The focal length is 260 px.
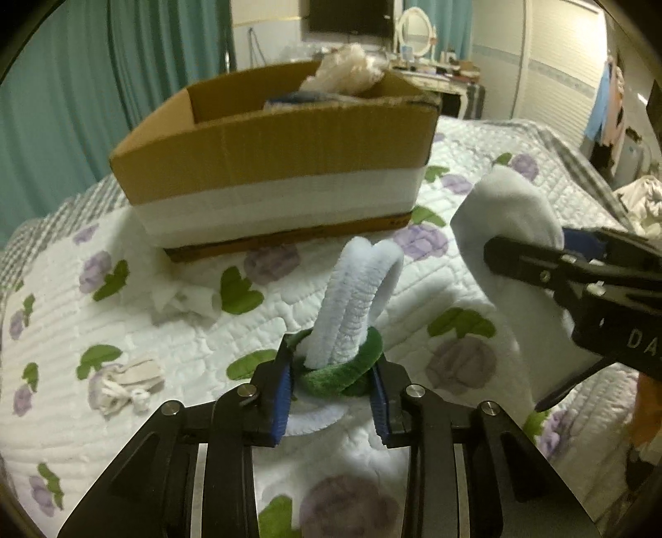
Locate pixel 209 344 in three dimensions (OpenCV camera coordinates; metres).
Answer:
(-0.077, 0.044, 0.149)

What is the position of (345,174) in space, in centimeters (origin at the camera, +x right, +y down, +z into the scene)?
(1.0, -6.1, 14.3)

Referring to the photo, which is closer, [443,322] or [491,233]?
[491,233]

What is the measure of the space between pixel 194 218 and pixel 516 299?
0.20 meters

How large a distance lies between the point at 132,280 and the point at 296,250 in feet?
0.48

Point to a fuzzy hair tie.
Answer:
(356, 314)

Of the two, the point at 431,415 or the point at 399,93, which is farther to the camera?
the point at 399,93

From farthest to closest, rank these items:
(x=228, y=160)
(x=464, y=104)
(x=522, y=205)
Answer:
(x=464, y=104) → (x=228, y=160) → (x=522, y=205)

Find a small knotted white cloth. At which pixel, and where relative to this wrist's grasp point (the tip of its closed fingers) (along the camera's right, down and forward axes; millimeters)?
(124, 385), offset (-136, 37, -13)

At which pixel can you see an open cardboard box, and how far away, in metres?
[273, 157], 0.124 metres

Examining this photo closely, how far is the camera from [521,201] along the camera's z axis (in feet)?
0.32

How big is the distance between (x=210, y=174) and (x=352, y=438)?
0.528 ft

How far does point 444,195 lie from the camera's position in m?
0.23

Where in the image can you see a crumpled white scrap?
(186, 302)

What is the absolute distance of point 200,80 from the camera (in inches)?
50.16

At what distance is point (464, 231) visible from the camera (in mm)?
133

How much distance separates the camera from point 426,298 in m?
0.17

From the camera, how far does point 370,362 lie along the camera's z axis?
0.279 ft

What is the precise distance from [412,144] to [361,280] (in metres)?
0.10

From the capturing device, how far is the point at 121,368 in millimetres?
127

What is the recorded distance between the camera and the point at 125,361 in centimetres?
13.2
